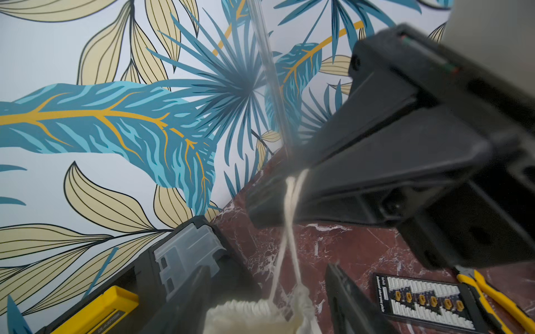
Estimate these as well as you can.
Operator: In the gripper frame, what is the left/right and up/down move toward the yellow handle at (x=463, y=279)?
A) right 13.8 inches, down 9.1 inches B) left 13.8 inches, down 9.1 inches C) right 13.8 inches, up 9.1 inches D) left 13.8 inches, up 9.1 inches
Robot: A
